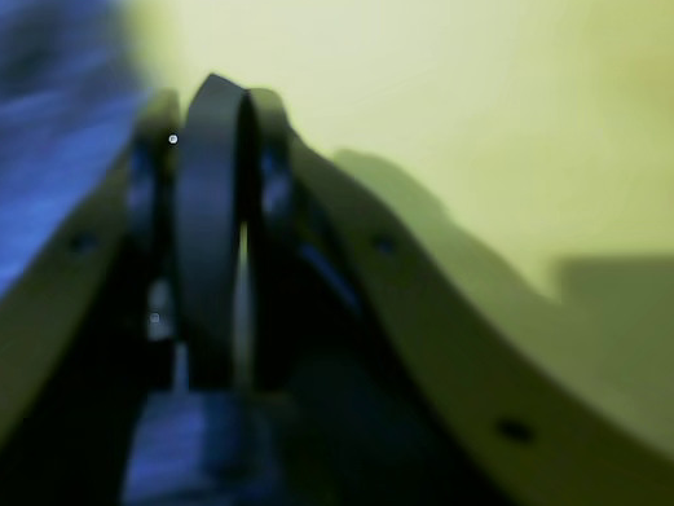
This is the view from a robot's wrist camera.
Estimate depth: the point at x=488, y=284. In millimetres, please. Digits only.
154
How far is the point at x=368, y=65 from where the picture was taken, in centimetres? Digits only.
15.3
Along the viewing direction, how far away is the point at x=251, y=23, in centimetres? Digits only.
15.6
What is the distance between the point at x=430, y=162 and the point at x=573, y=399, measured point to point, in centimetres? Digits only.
9.2
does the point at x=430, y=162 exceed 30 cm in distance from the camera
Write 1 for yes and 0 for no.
0
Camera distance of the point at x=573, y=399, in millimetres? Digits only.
68
